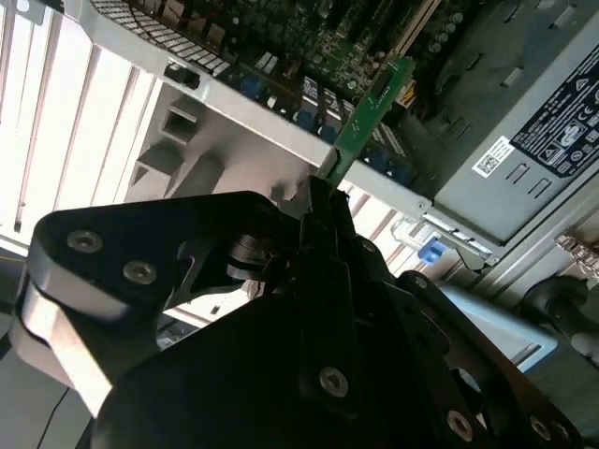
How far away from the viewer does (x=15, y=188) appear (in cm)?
44.6

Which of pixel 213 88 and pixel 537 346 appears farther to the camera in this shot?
pixel 537 346

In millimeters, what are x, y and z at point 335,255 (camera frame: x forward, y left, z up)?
(112, -11, -10)

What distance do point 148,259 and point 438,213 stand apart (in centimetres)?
21.0

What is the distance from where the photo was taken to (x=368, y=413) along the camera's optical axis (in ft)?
0.230

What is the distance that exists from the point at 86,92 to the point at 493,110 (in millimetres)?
379

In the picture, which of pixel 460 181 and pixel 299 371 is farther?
pixel 460 181

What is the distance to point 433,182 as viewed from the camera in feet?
0.831

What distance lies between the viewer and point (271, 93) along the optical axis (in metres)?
0.251

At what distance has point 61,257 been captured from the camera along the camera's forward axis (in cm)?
6.9

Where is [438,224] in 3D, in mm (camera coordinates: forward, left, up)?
(253, -96, -2)

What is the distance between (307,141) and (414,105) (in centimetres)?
15.8

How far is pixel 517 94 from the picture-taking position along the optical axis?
21.7 cm

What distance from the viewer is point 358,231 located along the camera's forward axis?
0.455 m

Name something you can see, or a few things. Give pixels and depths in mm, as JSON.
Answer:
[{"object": "ram", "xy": [372, 101], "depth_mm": 155}]

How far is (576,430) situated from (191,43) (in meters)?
0.323

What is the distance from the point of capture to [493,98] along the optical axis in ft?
0.778

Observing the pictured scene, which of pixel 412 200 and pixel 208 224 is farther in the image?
pixel 412 200
